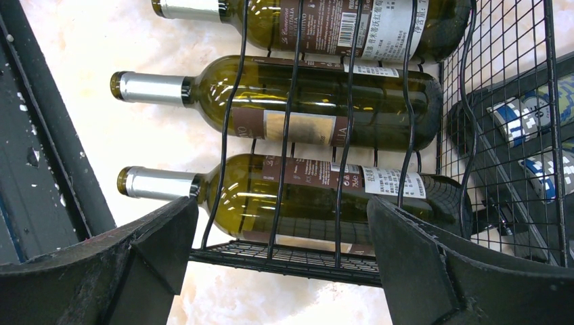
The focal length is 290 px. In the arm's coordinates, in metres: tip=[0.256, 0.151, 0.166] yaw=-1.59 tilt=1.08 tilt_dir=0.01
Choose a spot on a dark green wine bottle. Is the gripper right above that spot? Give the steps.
Dark green wine bottle: at (246, 208)
Where the gripper would land: (285, 212)
Gap right in the picture ≈ -0.032 m
Gap up in the picture ≈ 0.003 m
Picture right, in the arm's axes = (cos(yaw), sin(yaw)) = (cos(-1.59), sin(-1.59)) = (-0.019, -1.000)
Picture up, in the arm's axes = (-sin(yaw), cos(yaw)) = (1.000, -0.019)
Move = gap right × picture right + gap up × picture up = -0.032 × (-0.019, -1.000) + 0.003 × (1.000, -0.019) = (0.004, 0.032) m
Goal = tip + move = (0.256, 0.151) + (0.004, 0.032) = (0.260, 0.183) m
Length of the move = √(0.004² + 0.032²) = 0.032 m
Lined up (within 0.02 m)? 0.032 ≥ 0.02, so no
